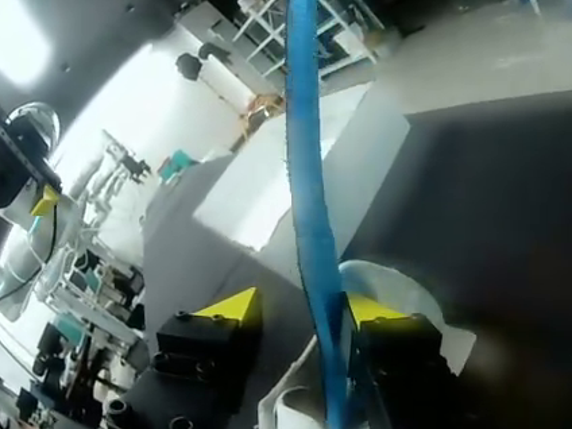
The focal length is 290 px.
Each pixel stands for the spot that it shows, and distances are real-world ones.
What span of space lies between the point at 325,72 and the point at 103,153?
339.5 centimetres

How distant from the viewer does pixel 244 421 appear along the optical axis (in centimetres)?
28.1

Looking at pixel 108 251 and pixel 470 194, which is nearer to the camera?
pixel 470 194

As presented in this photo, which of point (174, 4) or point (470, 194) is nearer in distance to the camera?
point (470, 194)

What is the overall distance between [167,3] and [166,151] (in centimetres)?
275.3

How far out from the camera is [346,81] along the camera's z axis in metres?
3.277

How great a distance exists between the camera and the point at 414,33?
8.737 feet

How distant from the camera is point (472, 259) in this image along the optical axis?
0.212 metres

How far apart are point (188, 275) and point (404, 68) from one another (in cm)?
267.1

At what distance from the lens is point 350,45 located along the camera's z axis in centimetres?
288.3

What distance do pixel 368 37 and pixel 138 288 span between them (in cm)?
395.9

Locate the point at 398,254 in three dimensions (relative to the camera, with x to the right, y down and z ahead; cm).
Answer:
(11.9, 4.4, 28.5)

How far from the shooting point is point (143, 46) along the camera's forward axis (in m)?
3.745

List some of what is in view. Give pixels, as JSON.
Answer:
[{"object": "insole", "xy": [302, 130]}]

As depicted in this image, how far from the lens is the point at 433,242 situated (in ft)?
0.844

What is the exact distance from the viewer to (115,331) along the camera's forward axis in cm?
177.3

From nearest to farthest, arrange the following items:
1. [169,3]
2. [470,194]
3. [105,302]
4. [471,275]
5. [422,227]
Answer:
[471,275] < [470,194] < [422,227] < [105,302] < [169,3]

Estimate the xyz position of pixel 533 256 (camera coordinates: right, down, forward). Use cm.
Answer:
(19.7, 4.1, 16.4)
